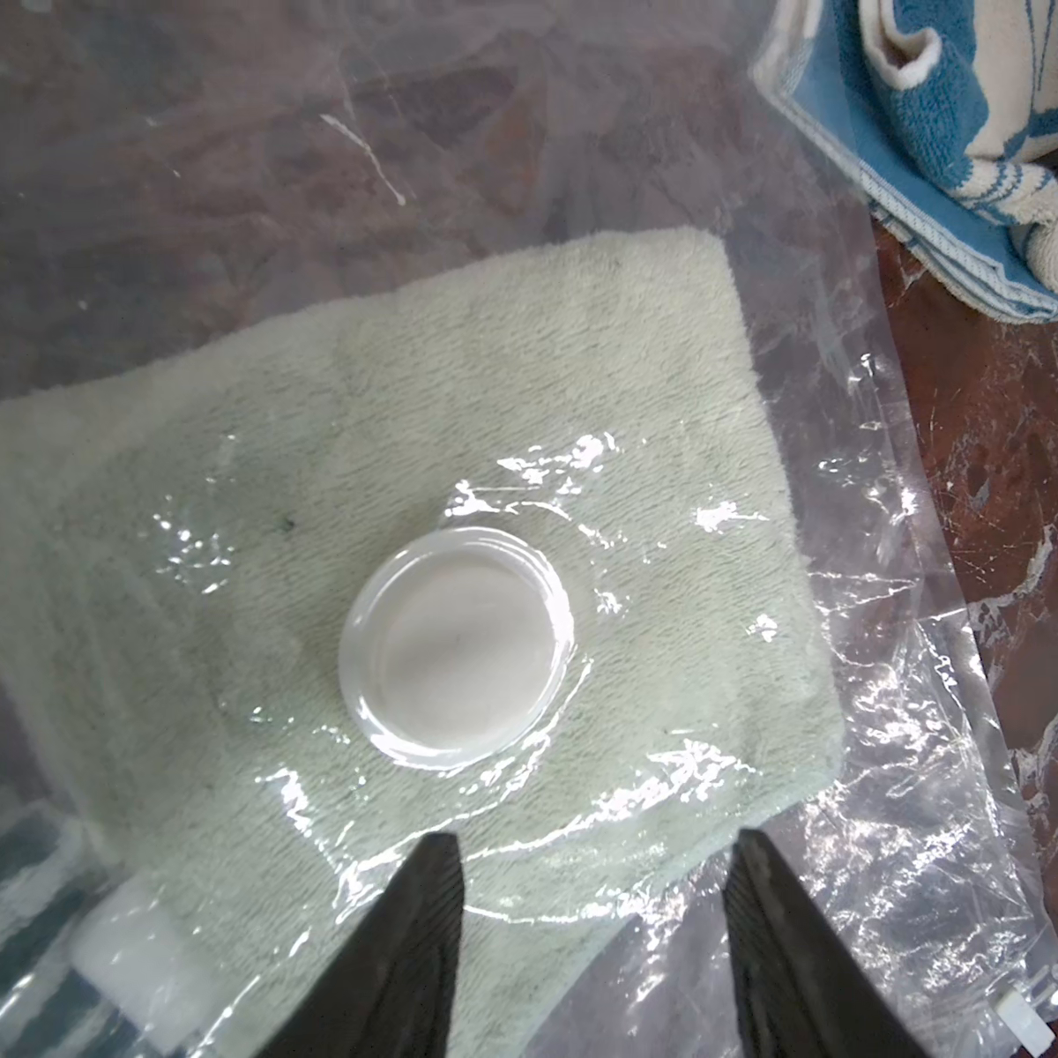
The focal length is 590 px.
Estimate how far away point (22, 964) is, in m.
0.12
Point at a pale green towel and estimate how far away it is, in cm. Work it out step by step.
Pixel: (541, 387)
Opposite edges: (59, 782), (802, 566)
Apparent size = √((802 - 59)² + (782 - 566)²) = 774 px
Actual size ≈ 20.5 cm
Distance from the camera = focal length × actual size / apparent size = 590 × 20.5 / 774 = 15.6 cm
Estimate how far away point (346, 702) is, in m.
0.14
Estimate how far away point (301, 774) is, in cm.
14.8
